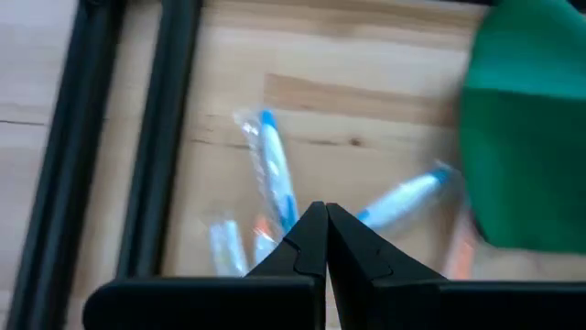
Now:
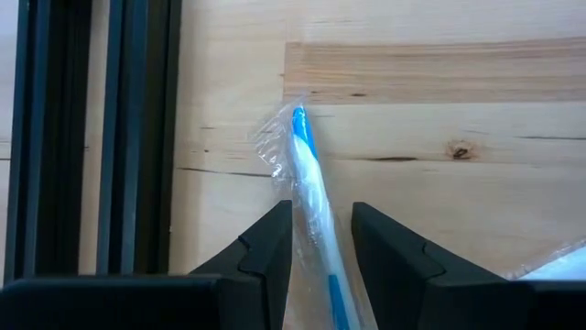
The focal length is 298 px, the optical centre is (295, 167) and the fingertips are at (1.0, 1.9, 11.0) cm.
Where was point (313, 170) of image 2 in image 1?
[279, 150]
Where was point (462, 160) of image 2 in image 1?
[356, 146]
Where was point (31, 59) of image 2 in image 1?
[82, 53]
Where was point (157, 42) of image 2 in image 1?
[185, 61]
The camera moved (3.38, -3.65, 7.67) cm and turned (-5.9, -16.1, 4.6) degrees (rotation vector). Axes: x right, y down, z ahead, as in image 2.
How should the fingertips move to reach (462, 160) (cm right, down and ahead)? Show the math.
Match in image 1: (356, 146)
Lens distortion: small
With the camera's turn undone = (356, 146) rotated by (5.9, 16.1, -4.6) degrees = (449, 102)
Parallax in y = 102 - 160 = -58 px
Pixels from centre = 102 - 167 = -65 px
Depth = (focal length · move down - pixels from centre · move ahead) / parallax = (298 · (-3.65) - (-65) · 7.67) / (-58) = (-1087.7 - (-498.55)) / (-58) = -589.15 / (-58) = 10.2 cm
Right of the camera = (x - centre x) · depth / focal length = (462 - 295) · 10.2 / 298 = 5.7 cm
Down from the camera = (y - centre y) · depth / focal length = (160 - 167) · 10.2 / 298 = -0.2 cm
Offset = (right, down, depth) - fingertips = (5.7, -0.2, 10.2) - (1.0, 1.9, 11.0) = (4.7, -2.1, -0.8) cm
Between the fingers? no
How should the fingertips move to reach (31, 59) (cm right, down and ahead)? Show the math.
Match in image 1: (82, 53)
Lens distortion: small
With the camera's turn undone = (82, 53) rotated by (5.9, 16.1, -4.6) degrees = (176, 49)
Parallax in x = 176 - 31 = 145 px
Pixels from centre = 176 - 295 = -119 px
Depth = (focal length · move right - pixels from centre · move ahead) / parallax = (298 · 3.38 - (-119) · 7.67) / 145 = (1007.24 - (-912.73)) / 145 = 1919.97 / 145 = 13.2 cm
Right of the camera ≈ -11.8 cm
Down from the camera ≈ -4.9 cm
Offset = (right, down, depth) - fingertips = (-11.8, -4.9, 13.2) - (1.0, 1.9, 11.0) = (-12.8, -6.8, 2.2) cm
Between the fingers? no
